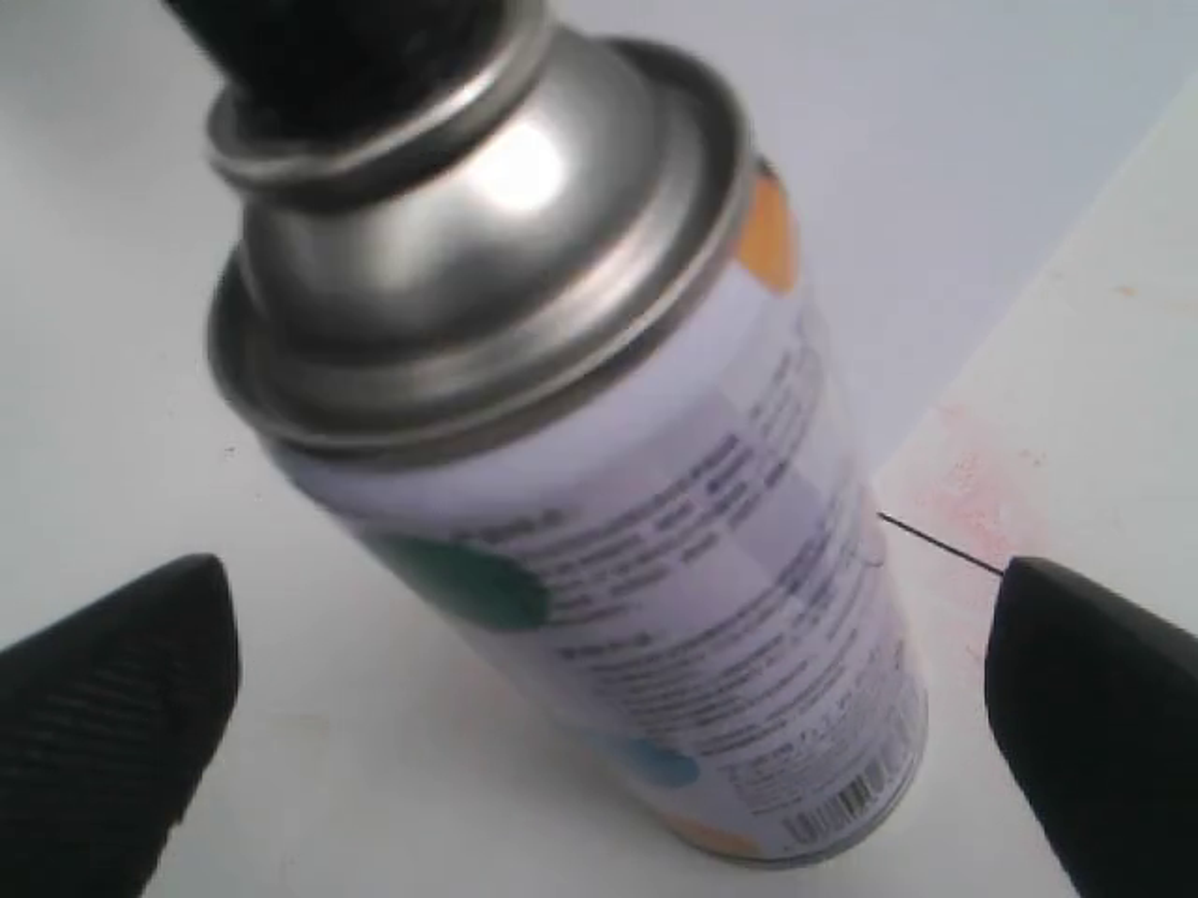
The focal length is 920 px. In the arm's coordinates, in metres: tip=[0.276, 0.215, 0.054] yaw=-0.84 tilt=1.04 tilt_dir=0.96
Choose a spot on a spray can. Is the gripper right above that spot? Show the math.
Spray can: at (517, 332)
Going straight down, the gripper lands at: (608, 670)
Gap right in the image ~ 0.012 m (measured parallel to the ground, though from here the point appears left of the landing spot)
Gap up in the image ~ 0.005 m
Image right, in the arm's axes = (cos(yaw), sin(yaw)) = (cos(-0.84), sin(-0.84)) = (0.667, -0.745)
Image up, in the arm's axes = (-sin(yaw), cos(yaw)) = (0.745, 0.667)
Move = gap right * image right + gap up * image up = 0.012 * (0.667, -0.745) + 0.005 * (0.745, 0.667) = (0.012, -0.006) m
Target = tip + move = (0.276, 0.215) + (0.012, -0.006) = (0.288, 0.209) m
Distance to move = sqrt(0.012**2 + (-0.006)**2) = 0.013 m
Lined up (within 0.02 m)? 0.013 < 0.02, so yes
